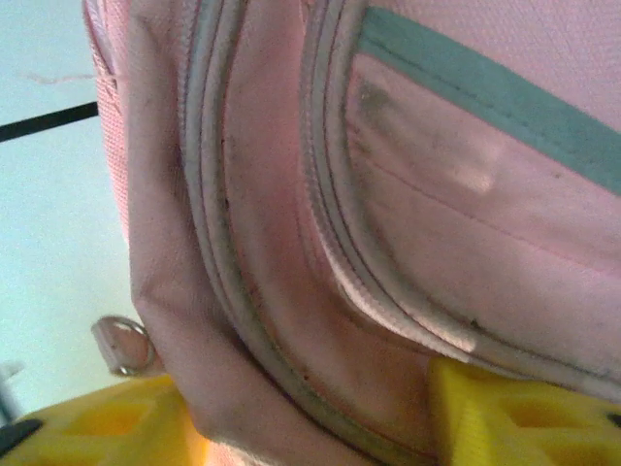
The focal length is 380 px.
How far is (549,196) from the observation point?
3.04 inches

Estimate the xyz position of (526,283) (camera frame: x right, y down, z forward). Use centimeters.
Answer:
(4.4, 1.0, 7.8)

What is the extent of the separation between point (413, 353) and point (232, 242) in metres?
0.04

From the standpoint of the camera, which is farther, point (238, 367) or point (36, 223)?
point (36, 223)

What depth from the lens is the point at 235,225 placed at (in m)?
0.07

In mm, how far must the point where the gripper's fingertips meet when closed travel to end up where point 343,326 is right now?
20

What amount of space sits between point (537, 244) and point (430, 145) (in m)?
0.03

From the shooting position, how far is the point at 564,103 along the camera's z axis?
0.08m

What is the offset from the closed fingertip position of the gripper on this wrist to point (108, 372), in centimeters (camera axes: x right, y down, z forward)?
(-5.6, 0.2, 0.8)

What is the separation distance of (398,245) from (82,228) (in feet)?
0.27

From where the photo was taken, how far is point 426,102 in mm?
77

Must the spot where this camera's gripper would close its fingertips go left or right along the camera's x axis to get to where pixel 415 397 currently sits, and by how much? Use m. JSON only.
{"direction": "right", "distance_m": 0.020}

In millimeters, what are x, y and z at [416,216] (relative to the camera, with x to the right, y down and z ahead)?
(22, -4, 79)

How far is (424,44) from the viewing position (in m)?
0.08

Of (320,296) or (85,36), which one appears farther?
(85,36)

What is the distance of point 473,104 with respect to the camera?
3.04 inches

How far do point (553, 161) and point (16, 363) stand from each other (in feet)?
0.43

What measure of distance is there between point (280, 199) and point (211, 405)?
0.134 feet

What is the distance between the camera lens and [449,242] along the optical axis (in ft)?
0.26

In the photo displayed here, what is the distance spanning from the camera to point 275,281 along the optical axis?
0.251ft

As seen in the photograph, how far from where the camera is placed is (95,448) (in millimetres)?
58

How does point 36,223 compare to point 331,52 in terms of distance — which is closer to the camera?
point 331,52

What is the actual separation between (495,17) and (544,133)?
25mm

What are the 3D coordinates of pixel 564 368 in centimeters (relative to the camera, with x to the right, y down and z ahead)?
(5.0, 2.6, 7.5)
